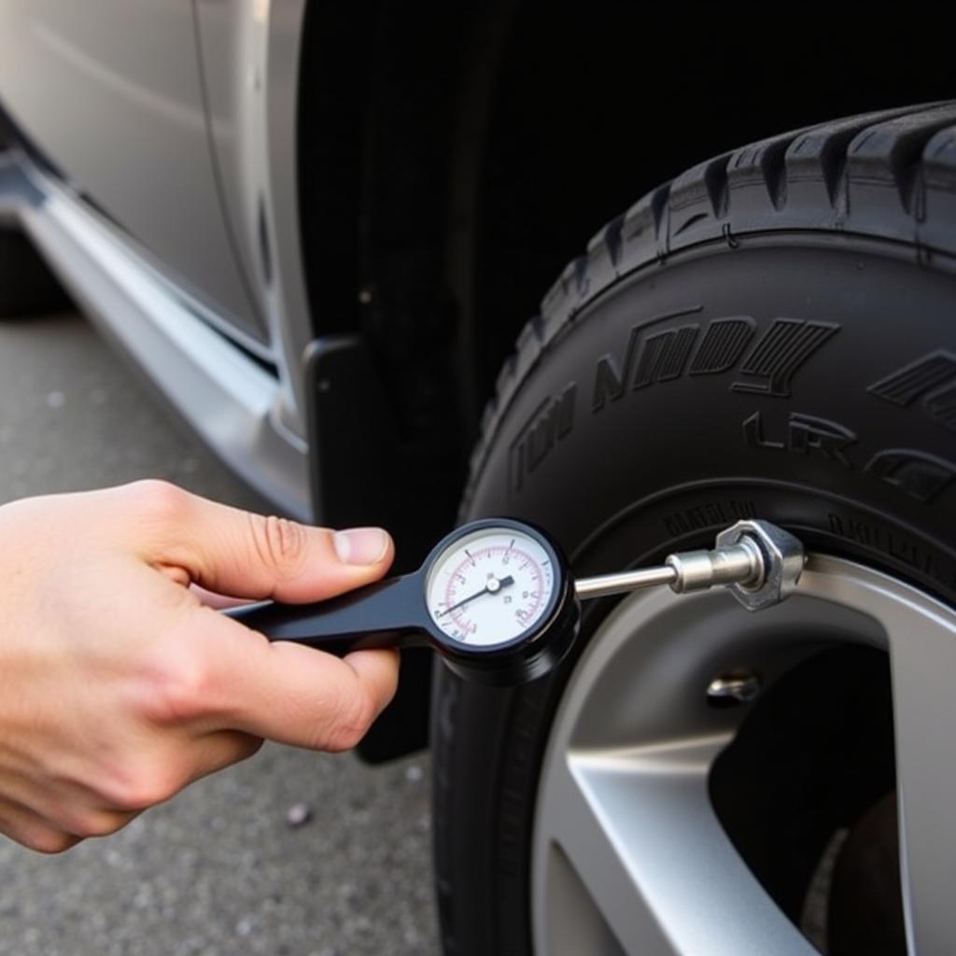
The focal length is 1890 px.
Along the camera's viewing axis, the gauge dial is 566 millimeters out.
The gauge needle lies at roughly 567 millimeters from the camera.
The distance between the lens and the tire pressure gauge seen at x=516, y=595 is 560 millimeters.
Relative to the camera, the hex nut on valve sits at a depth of 540 millimeters.
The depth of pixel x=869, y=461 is 518 millimeters.
